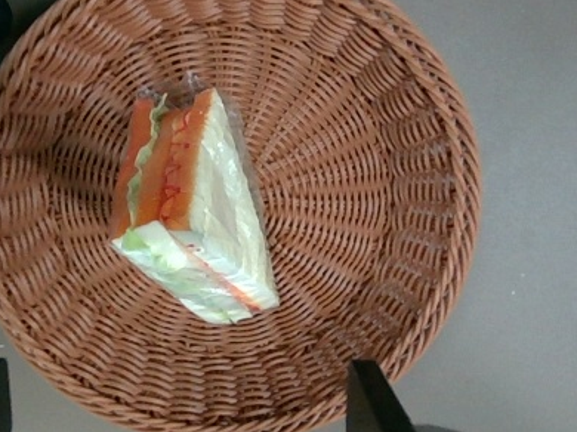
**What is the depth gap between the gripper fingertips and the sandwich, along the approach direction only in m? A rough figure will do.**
Approx. 0.09 metres

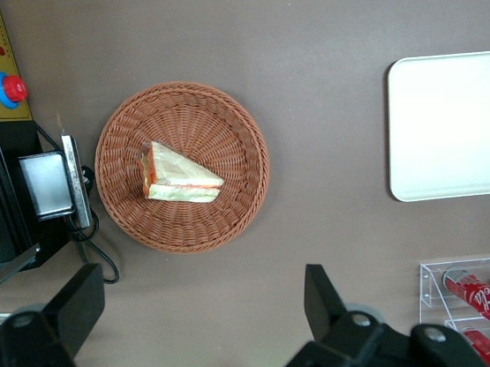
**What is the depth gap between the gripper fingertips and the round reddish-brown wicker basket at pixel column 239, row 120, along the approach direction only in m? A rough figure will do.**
Approx. 0.42 metres

